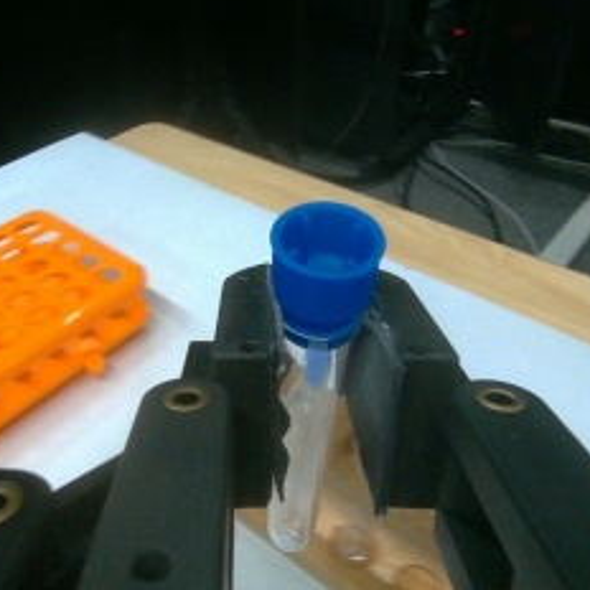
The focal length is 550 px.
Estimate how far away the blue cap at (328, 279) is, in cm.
7.6
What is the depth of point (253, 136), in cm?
164.3
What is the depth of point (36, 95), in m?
1.332
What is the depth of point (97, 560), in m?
0.046
